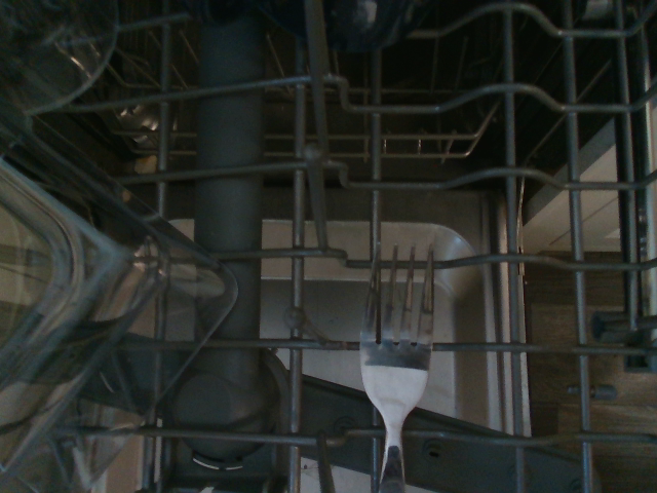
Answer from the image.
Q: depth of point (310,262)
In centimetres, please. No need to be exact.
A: 66 cm
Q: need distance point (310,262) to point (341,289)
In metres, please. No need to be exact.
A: 0.04 m
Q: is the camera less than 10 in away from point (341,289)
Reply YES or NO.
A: NO
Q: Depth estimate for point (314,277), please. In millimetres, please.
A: 657 mm
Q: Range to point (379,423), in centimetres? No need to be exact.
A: 25 cm
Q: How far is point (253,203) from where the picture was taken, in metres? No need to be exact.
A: 0.24 m
